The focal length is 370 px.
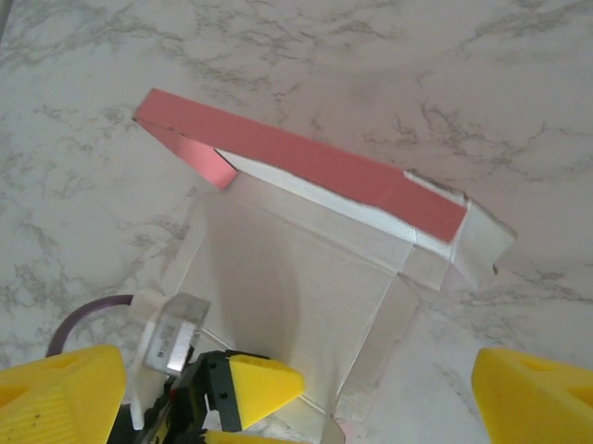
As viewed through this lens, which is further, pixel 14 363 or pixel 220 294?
pixel 14 363

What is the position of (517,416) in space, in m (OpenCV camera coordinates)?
(0.047, 0.040, 0.076)

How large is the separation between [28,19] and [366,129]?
0.612m

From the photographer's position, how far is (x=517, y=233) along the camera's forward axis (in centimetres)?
27.3

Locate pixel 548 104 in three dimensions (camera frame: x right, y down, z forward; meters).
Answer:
(0.197, -0.094, 0.282)

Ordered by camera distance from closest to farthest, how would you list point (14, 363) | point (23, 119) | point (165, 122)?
point (165, 122)
point (14, 363)
point (23, 119)

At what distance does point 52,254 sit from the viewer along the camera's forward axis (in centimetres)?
45.9

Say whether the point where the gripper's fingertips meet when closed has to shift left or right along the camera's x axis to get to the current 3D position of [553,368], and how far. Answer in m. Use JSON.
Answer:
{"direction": "right", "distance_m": 0.055}

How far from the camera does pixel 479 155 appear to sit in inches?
11.55

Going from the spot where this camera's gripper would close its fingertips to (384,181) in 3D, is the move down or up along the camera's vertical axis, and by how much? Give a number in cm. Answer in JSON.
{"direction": "up", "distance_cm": 5.8}

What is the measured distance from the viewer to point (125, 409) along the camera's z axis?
0.225 meters

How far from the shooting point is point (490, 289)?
0.272 m

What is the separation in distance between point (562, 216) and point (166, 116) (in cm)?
29.2

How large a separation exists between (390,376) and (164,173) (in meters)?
0.314

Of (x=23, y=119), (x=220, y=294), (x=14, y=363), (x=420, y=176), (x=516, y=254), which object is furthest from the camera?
(x=23, y=119)

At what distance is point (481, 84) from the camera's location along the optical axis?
0.996 ft

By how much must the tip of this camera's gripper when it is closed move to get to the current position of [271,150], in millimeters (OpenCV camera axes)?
(-15, -78, 112)

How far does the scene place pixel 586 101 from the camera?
273 millimetres

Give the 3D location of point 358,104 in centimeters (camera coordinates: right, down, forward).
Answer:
(5.8, -11.3, 34.2)

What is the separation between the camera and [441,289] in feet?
0.934

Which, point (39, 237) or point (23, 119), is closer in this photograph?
point (39, 237)

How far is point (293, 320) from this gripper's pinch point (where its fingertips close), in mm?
237

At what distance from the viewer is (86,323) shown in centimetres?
41.4

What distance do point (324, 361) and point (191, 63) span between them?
0.365m

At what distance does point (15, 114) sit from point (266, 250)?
48.8 centimetres

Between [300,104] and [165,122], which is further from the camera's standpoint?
[300,104]

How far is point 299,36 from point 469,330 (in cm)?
32.5
